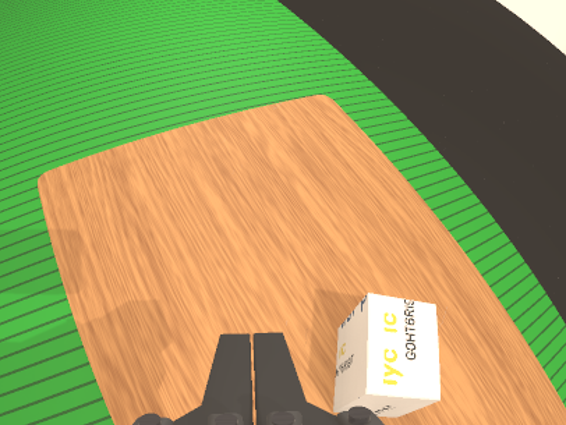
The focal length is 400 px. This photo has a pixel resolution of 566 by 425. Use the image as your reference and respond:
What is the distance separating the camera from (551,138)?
2.110 metres

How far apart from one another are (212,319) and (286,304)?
53 mm

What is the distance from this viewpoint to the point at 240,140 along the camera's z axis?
14.59 inches

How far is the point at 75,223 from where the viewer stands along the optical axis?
0.936 feet

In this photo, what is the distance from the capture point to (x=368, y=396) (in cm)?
19.4

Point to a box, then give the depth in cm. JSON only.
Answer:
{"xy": [388, 357], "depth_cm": 20.4}

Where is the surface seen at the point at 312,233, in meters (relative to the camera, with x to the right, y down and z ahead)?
(0.024, 0.017, 0.320)

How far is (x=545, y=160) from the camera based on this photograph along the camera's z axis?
1928mm

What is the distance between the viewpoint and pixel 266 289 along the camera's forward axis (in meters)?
0.282

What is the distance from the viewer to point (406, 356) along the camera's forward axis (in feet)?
0.677

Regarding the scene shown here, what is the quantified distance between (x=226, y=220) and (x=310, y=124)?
15.0cm

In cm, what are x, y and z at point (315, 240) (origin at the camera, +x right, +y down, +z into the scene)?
(2.6, 2.2, 31.6)

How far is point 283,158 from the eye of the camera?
1.200 ft
